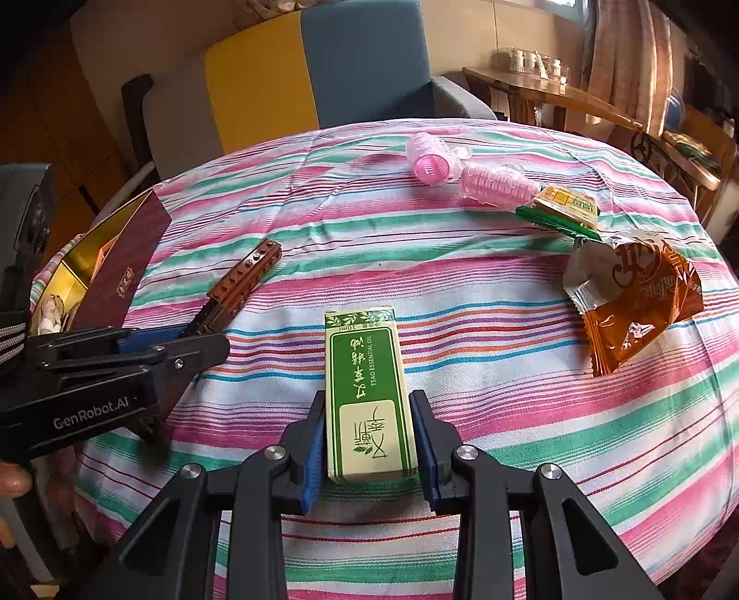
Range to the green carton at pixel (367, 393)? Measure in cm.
10.1cm.
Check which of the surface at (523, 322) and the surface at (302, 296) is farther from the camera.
The surface at (302, 296).
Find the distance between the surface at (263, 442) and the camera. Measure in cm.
12.0cm.
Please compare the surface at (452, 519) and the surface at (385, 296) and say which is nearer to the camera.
The surface at (452, 519).
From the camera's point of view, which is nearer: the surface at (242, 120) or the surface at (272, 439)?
The surface at (272, 439).
